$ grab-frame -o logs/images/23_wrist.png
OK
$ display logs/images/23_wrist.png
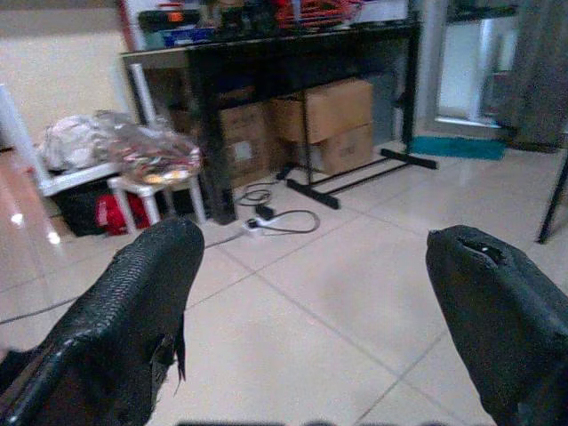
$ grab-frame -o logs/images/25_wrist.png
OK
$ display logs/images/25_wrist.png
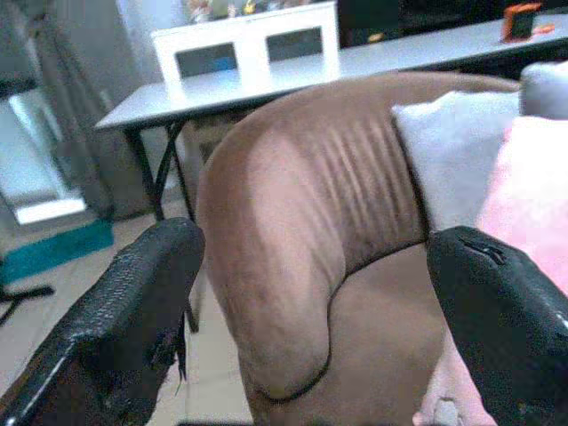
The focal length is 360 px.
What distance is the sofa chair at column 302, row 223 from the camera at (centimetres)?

From where the picture was taken, the sofa chair at column 302, row 223 is about 60.7 centimetres away.

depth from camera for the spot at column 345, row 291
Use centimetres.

The depth of the spot at column 345, row 291 is 71.5 centimetres.

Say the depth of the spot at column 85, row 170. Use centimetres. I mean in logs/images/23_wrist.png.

The range from the camera to the spot at column 85, row 170 is 143.3 centimetres.

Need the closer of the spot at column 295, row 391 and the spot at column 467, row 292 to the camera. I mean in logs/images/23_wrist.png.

Of the spot at column 295, row 391 and the spot at column 467, row 292, the one in front from the camera's view is the spot at column 467, row 292.

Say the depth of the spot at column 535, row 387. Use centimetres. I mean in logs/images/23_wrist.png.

The spot at column 535, row 387 is at a depth of 6.3 centimetres.

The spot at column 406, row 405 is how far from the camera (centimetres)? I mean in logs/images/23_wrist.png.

By my estimate, the spot at column 406, row 405 is 75.0 centimetres from the camera.

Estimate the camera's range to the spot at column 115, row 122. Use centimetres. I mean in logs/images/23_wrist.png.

The spot at column 115, row 122 appears at a camera distance of 131.6 centimetres.

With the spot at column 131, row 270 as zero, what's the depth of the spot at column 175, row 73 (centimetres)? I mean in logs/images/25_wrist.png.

Relative to the camera, the spot at column 175, row 73 is deeper than the spot at column 131, row 270 by 129.4 centimetres.

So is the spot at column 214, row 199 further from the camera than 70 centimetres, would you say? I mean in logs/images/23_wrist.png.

yes

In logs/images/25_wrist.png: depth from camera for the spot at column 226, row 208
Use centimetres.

The distance between the lens and the spot at column 226, row 208 is 53.1 centimetres.

